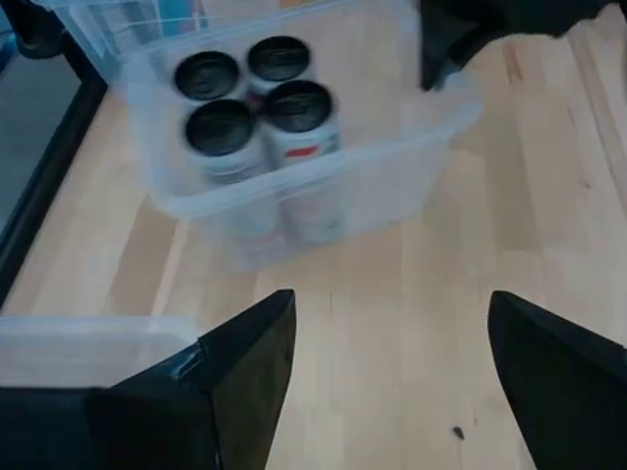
Q1. Does the black-topped can at (210,80) have to move left or right to be centred horizontally in the picture?
A1. right

Q2. Does the silver can at (301,110) appear to the right of the jaws? (Y/N)
A2. N

Q3. Retreating from the black-topped can at (210,80): gripper down or up in the image?
A3. down

